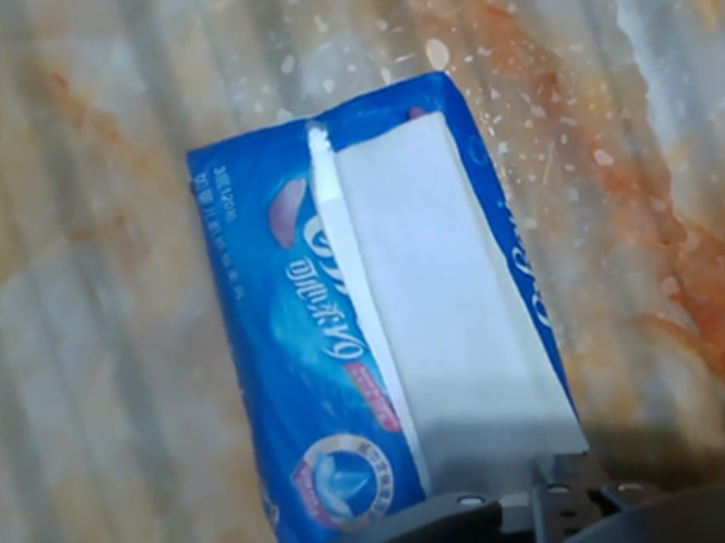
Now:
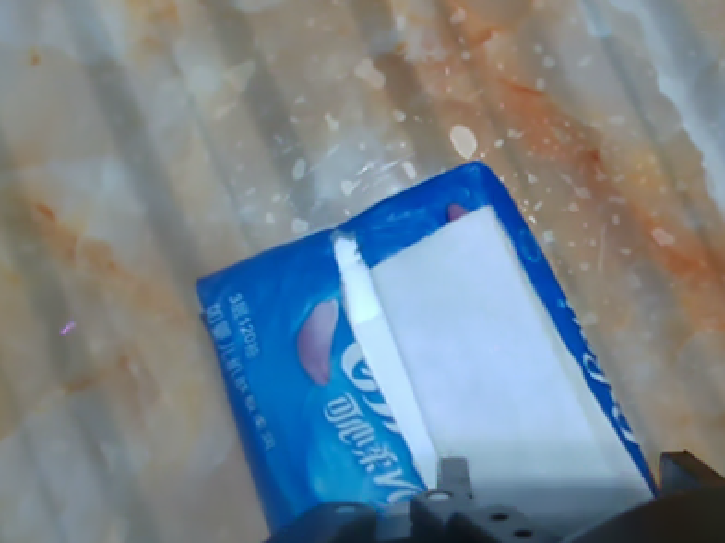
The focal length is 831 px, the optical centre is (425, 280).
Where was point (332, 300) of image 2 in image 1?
[302, 179]
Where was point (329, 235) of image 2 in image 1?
[304, 124]
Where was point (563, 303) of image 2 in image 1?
[501, 204]
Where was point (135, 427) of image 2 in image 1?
[128, 278]
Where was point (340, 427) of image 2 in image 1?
[298, 285]
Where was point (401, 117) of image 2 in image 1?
[383, 26]
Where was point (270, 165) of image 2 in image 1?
[262, 58]
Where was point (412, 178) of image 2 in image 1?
[386, 82]
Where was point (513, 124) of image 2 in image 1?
[483, 43]
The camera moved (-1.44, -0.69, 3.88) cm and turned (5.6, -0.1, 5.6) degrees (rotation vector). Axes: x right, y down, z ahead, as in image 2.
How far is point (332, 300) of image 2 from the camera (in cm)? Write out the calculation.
Same point in image 1: (302, 179)
Lens distortion: small
Corrected for the turn = (302, 179) rotated by (-5.6, 0.1, -5.6) degrees = (299, 273)
Shift in x = 299 - 332 = -33 px
Pixels from centre = 299 - 425 = -126 px
Depth = (focal length × move right - pixels from centre × move ahead) / shift = (831 × (-1.44) - (-126) × 3.88) / (-33) = (-1196.64 - (-488.88)) / (-33) = -707.76 / (-33) = 21.4 cm
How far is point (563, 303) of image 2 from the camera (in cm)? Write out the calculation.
Same point in image 1: (501, 204)
Lens distortion: small
Corrected for the turn = (501, 204) rotated by (-5.6, 0.1, -5.6) degrees = (498, 278)
Shift in x = 498 - 563 = -65 px
Pixels from centre = 498 - 425 = 73 px
Depth = (focal length × move right - pixels from centre × move ahead) / shift = (831 × (-1.44) - 73 × 3.88) / (-65) = (-1196.64 - 283.24) / (-65) = -1479.88 / (-65) = 22.8 cm
